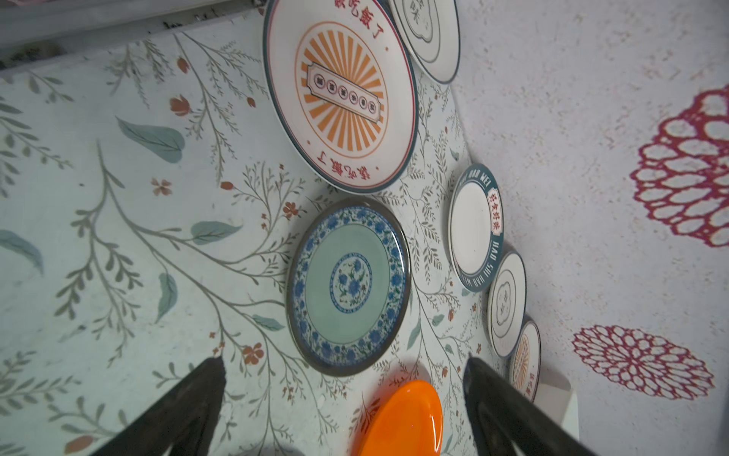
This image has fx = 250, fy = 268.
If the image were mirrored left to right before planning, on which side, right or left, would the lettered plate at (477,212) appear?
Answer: left
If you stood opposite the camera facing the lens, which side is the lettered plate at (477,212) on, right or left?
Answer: left
